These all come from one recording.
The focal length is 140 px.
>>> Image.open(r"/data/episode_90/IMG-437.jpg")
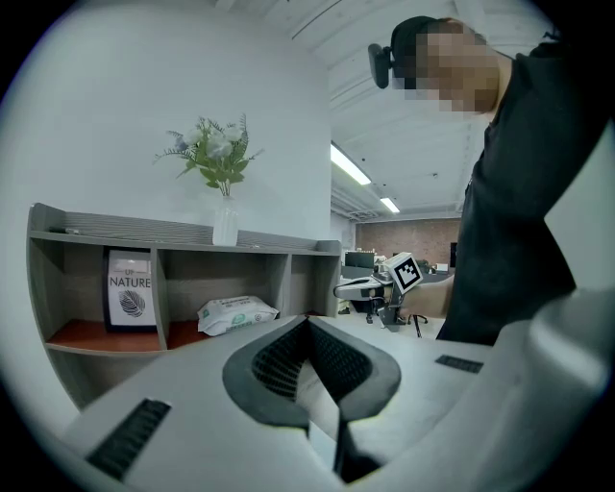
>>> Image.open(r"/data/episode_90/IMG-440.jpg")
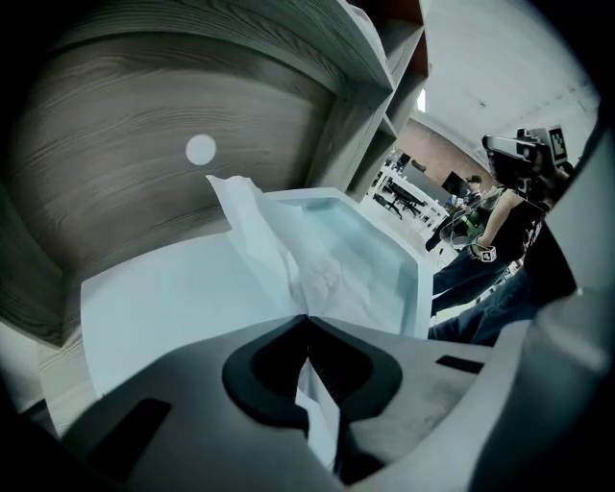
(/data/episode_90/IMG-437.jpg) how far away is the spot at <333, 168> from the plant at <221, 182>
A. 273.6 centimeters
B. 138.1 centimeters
A
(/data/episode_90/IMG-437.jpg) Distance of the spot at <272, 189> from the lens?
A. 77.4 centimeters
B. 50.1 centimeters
B
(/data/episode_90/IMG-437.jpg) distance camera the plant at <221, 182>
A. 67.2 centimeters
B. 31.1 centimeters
B
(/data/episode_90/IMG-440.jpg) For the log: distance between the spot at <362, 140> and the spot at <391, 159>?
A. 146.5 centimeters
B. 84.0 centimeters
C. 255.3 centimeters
C
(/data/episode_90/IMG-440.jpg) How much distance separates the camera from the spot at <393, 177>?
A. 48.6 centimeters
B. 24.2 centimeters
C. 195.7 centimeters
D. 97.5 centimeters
C
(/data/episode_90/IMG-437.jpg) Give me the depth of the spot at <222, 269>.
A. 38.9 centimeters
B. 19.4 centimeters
A
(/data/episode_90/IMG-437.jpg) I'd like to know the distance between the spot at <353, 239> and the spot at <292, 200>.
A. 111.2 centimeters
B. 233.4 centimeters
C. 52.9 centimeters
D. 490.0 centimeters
D
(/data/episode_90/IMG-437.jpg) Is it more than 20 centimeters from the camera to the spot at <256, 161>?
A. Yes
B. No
A
